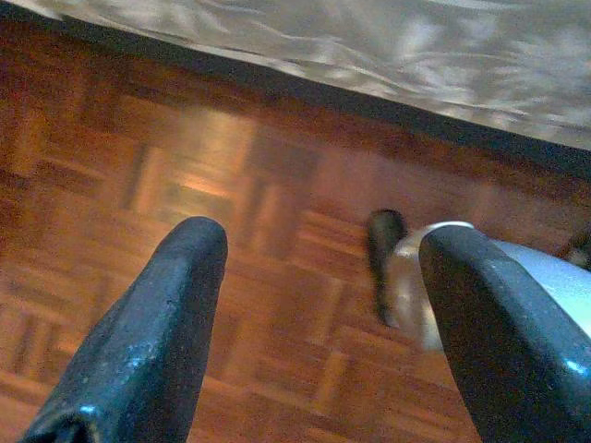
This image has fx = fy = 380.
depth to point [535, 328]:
6.1 cm
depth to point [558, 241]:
64.4 cm
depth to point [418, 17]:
30.2 cm
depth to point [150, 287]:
6.6 cm
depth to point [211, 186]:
68.6 cm
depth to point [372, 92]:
42.6 cm
